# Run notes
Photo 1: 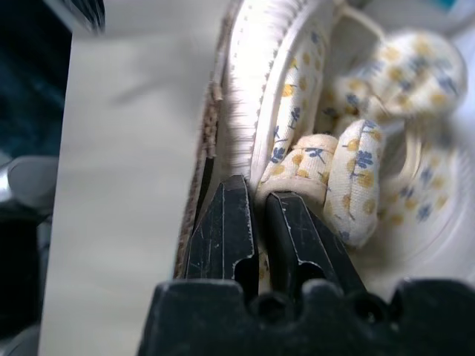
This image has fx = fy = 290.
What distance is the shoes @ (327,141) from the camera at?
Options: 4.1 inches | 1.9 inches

4.1 inches

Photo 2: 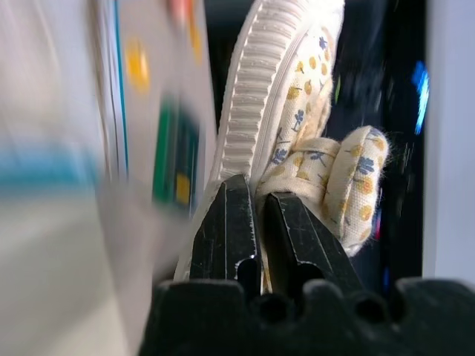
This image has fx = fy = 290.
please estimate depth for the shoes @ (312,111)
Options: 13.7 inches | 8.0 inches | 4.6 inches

4.6 inches

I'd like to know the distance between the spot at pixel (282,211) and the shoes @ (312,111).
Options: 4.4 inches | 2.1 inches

2.1 inches

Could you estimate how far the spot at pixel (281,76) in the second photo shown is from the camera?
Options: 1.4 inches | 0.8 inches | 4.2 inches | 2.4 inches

4.2 inches

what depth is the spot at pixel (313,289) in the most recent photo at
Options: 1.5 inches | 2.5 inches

2.5 inches

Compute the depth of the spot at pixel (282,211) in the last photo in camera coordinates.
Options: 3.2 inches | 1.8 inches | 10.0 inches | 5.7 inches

3.2 inches

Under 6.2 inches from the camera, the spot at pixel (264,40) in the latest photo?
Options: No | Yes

Yes

